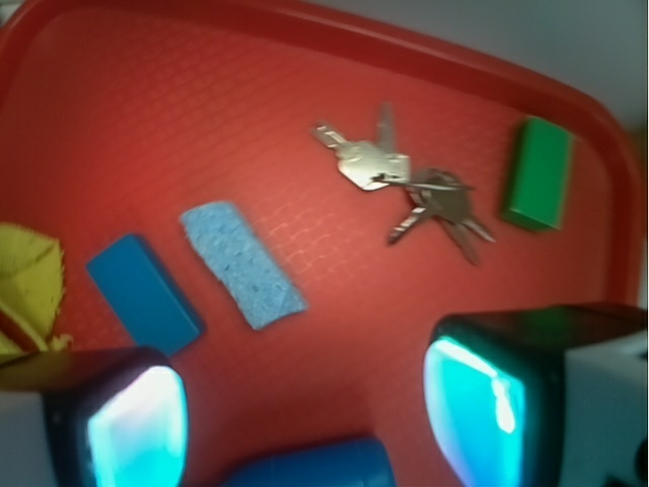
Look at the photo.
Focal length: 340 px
**Question:** Does the gap between the lens and the surface at <588, 214> exceed 16 inches?
**Answer:** Nope.

**Question:** what is distance of the surface at <443, 96> to the camera
In inches, please. Leave out the unit.
**Answer:** 7.7

**Question:** For this photo, is the surface at <444, 132> or the surface at <45, 277> closer to the camera?
**Answer:** surface at <45, 277>

**Question:** Depth of the surface at <94, 79> from the viewer, in inches? Leave out the unit.
**Answer:** 7.1

**Question:** please estimate depth for the surface at <426, 49>
In inches, please. Leave out the unit.
**Answer:** 7.1

